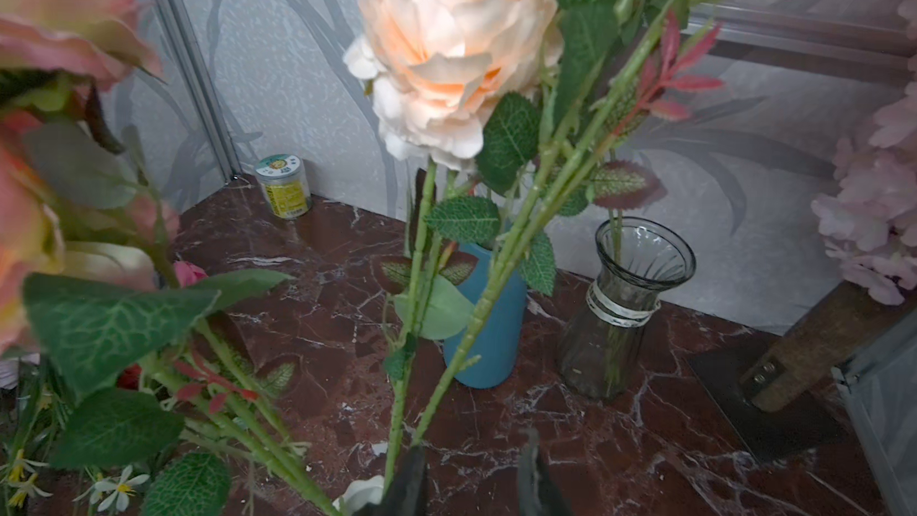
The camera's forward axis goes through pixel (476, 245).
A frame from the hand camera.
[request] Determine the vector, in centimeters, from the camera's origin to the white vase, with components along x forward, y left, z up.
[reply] (24.5, 7.1, -15.0)
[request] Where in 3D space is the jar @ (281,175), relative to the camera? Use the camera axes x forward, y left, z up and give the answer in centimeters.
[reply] (66.8, 33.8, 12.2)
